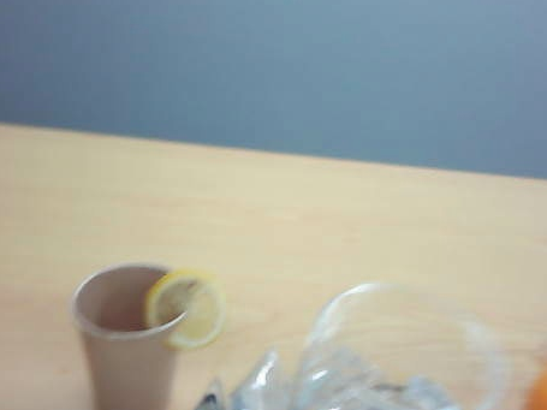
Of the tan paper cup at (126, 358) and pixel (61, 257), which is a longer way from the camera?
Pixel (61, 257).
Check: the lemon slice at (184, 308) nearer than 20 in to camera? Reply YES or NO.
YES
depth from camera for pixel (381, 17)
The depth is 65.9 in.
What distance separates pixel (495, 330) from the camera?
Depth: 20.2 in.
